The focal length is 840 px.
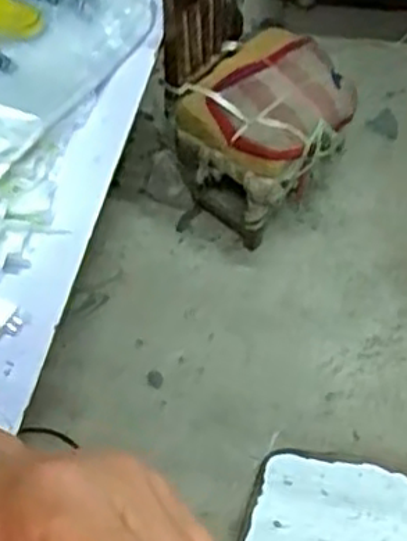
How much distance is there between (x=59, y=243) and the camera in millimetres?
1279

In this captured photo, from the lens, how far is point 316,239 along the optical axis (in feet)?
5.87

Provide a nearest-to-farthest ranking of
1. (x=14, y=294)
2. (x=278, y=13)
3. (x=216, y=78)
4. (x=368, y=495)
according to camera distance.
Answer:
1. (x=14, y=294)
2. (x=368, y=495)
3. (x=216, y=78)
4. (x=278, y=13)

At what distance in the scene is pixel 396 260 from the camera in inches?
69.19

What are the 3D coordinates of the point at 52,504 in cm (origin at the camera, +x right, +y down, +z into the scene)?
(-4.2, 6.4, 22.7)

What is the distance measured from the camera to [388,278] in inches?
68.37

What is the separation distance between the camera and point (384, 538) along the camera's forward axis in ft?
4.50

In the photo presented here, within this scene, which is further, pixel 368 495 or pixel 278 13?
pixel 278 13

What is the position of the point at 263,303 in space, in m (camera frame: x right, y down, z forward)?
(0.123, 0.068, 1.720)

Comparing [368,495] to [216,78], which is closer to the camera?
[368,495]

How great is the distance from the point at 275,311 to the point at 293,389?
9.76 inches

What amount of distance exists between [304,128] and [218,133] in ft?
0.53

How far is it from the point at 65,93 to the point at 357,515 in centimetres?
84.7

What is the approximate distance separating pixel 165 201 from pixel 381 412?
0.68m

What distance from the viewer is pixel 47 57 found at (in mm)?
1409

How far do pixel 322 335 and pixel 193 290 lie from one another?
28.2 centimetres

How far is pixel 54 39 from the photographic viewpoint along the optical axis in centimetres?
146.9

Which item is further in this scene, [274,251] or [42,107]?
[274,251]

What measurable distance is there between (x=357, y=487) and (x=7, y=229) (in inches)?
28.77

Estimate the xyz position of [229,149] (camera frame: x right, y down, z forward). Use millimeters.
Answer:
(50, -225, 1594)

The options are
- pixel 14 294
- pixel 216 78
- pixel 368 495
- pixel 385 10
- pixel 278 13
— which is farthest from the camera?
pixel 278 13

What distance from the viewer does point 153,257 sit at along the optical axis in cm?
180.9

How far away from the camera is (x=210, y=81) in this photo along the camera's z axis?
1.64 meters
